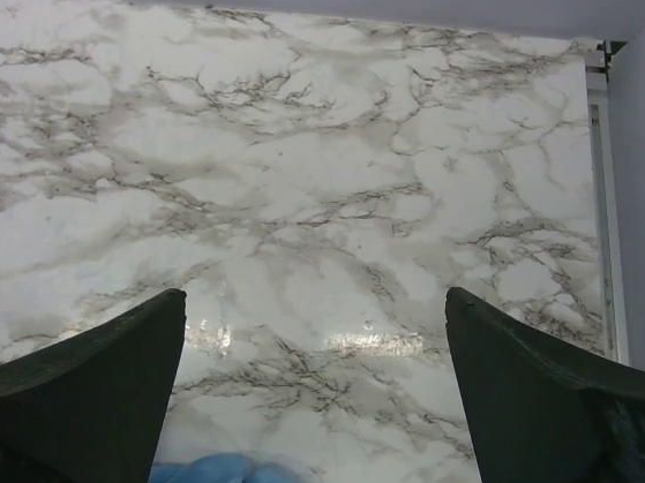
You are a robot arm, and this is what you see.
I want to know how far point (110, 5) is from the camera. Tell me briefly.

From the viewpoint of this photo, point (110, 5) is 49.1 cm away.

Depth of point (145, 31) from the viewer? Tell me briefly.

The range from the camera to point (145, 31) is 48.2 cm.

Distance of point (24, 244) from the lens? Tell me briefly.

The camera sees point (24, 244) at a depth of 42.3 cm.

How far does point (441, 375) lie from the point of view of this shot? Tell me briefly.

The estimated depth of point (441, 375) from the camera is 39.4 cm.

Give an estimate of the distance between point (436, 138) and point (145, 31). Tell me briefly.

Between point (436, 138) and point (145, 31), the distance is 32.8 cm.

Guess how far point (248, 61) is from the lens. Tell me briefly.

The camera is separated from point (248, 61) by 47.3 cm.

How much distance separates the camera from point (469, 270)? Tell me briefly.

The camera is separated from point (469, 270) by 41.8 cm.

